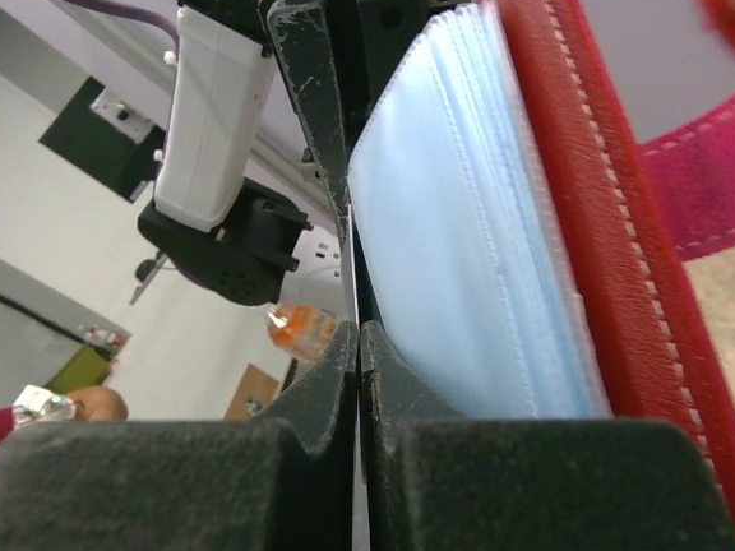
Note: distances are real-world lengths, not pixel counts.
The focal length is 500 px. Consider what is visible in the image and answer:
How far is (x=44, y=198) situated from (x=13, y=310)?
60.2 cm

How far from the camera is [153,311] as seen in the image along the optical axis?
2.733 meters

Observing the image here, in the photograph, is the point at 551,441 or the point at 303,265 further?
the point at 303,265

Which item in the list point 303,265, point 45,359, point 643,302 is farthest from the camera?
point 45,359

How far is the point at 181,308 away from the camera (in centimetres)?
284.1

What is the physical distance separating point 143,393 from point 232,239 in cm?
247.2

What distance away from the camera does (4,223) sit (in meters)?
2.402

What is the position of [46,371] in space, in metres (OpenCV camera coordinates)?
(-1.527, 0.458, 2.343)

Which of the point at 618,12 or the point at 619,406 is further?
the point at 618,12

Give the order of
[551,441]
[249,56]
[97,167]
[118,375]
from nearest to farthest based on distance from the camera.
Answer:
[551,441] → [249,56] → [97,167] → [118,375]

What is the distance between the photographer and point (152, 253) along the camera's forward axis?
280.5 cm

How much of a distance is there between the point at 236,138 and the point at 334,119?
0.570 feet

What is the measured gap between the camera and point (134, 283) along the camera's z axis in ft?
8.892

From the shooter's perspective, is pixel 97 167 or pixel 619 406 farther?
pixel 97 167

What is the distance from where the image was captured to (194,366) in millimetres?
2776

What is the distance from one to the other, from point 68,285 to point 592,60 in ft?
9.384

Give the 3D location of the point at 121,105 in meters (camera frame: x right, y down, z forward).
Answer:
(-0.535, -0.370, 1.075)

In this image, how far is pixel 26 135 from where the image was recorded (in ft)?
8.486

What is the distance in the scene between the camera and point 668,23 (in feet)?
1.656

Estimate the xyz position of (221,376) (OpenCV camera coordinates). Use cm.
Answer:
(-83.7, 58.0, 285.6)

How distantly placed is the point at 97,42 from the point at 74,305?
6.489 ft

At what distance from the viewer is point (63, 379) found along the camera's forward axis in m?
2.363

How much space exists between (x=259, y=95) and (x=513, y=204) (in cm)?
25.4
